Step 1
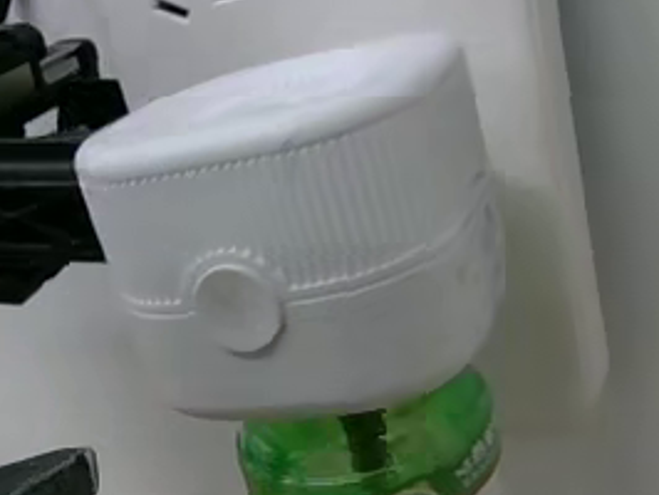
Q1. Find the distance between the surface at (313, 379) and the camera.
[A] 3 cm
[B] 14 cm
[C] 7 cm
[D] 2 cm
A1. [B]

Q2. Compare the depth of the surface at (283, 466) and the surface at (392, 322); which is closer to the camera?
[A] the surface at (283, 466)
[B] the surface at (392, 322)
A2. [B]

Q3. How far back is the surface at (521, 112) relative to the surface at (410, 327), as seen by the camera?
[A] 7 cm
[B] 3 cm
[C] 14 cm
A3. [A]

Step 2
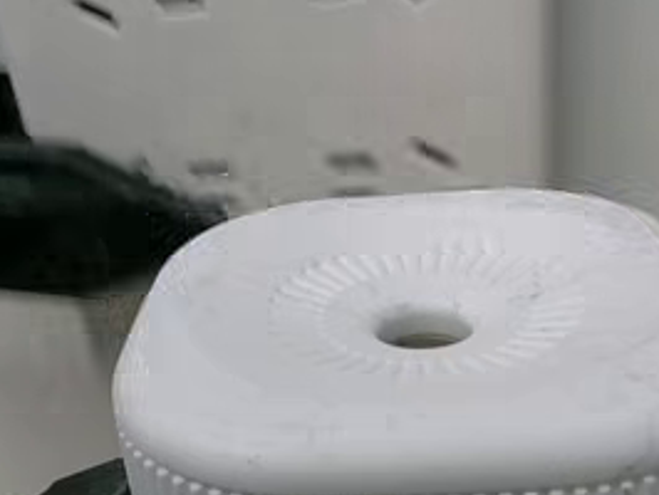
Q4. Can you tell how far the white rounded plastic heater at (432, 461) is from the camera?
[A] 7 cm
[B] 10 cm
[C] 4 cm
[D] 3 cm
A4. [A]

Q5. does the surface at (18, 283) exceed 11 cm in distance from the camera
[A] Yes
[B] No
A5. [A]

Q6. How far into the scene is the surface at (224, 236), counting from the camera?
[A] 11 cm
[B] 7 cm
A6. [A]

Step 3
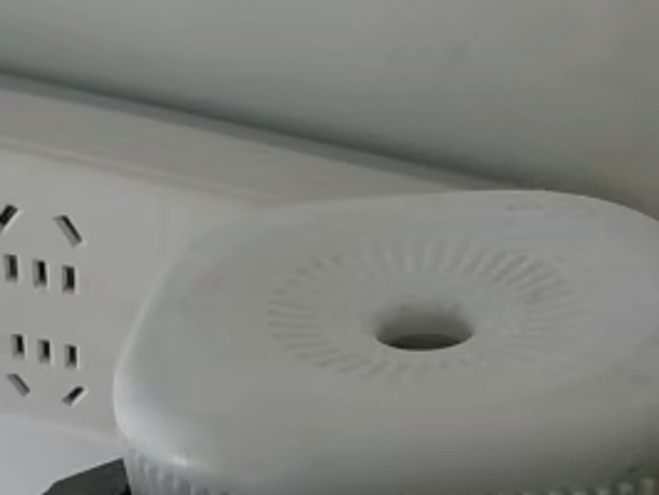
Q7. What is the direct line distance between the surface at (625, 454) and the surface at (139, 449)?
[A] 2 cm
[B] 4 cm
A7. [B]

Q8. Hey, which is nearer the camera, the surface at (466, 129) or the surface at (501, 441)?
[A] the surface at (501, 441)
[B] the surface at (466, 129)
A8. [A]

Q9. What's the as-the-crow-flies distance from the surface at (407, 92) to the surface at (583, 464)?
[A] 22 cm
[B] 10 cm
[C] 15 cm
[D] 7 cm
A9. [C]

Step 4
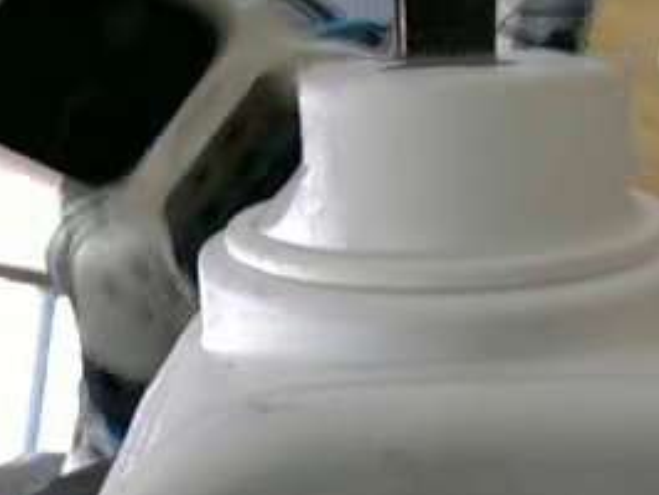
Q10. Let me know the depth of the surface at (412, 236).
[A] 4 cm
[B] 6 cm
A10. [B]

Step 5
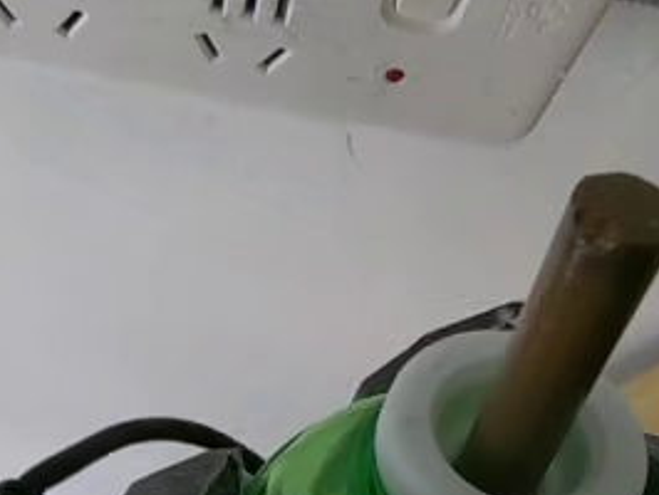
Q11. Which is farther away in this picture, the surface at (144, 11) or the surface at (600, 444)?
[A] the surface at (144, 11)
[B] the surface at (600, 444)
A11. [A]

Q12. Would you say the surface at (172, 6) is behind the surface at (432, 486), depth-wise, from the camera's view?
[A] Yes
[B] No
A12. [A]

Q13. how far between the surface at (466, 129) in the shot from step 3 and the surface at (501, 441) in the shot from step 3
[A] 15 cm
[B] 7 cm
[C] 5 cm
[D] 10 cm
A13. [A]

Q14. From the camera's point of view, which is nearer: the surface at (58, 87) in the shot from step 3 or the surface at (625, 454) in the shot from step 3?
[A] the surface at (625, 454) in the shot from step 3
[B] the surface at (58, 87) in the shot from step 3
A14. [A]

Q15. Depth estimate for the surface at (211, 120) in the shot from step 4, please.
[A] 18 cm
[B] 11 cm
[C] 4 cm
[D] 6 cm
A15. [A]

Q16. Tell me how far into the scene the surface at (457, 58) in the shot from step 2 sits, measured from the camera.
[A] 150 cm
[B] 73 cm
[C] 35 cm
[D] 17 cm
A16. [D]

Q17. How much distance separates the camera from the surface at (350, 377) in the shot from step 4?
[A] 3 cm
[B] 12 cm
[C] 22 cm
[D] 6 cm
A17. [D]

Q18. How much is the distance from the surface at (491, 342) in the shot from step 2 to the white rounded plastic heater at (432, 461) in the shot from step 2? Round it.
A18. 2 cm

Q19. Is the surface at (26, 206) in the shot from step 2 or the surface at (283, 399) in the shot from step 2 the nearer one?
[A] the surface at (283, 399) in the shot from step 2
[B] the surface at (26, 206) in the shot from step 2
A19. [A]

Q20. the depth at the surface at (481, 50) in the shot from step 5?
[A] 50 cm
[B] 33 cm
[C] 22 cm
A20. [C]

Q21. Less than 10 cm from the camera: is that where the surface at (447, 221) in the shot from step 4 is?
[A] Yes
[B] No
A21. [A]

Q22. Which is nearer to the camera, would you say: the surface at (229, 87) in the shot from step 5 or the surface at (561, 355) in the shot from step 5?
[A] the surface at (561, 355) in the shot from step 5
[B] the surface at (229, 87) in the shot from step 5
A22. [A]

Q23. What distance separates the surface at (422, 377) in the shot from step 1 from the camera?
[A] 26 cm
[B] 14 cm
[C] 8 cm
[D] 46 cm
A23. [B]

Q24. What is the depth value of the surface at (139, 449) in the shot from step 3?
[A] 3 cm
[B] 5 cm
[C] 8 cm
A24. [C]

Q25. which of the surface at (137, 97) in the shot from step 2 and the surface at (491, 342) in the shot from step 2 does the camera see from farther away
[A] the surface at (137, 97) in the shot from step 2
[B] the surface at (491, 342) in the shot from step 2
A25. [A]

